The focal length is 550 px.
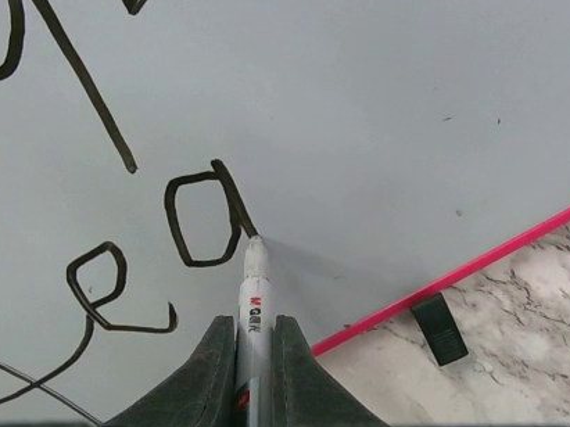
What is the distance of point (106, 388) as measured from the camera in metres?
0.218

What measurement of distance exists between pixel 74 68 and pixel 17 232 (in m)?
0.058

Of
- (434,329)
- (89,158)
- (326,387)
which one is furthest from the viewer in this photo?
(434,329)

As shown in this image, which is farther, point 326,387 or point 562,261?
point 562,261

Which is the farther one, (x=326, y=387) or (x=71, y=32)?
(x=71, y=32)

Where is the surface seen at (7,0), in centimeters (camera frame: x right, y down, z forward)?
(-6.7, -5.1, 13.4)

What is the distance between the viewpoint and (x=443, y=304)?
0.204m

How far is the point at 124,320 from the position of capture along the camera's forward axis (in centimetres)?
19.9

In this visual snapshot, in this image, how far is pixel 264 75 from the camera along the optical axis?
6.13 inches

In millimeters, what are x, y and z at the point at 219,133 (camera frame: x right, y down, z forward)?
(-19, -23, 164)

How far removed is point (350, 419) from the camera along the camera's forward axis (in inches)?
3.09

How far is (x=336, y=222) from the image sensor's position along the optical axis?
19.0 cm

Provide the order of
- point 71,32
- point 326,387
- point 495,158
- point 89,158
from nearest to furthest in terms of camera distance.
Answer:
point 326,387, point 71,32, point 89,158, point 495,158

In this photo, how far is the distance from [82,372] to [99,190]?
8.5 centimetres

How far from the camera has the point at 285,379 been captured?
97 mm

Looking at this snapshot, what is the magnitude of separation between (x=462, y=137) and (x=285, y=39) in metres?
0.068

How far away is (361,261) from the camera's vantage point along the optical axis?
0.202 metres

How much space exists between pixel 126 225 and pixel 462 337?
0.480 feet

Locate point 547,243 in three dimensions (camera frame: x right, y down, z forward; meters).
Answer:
(0.110, 0.013, 0.228)

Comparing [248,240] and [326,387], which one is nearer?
[326,387]

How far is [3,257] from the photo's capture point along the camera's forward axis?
174 millimetres

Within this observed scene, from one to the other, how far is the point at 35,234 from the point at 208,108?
0.069 metres

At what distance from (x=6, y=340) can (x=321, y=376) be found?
0.146 meters
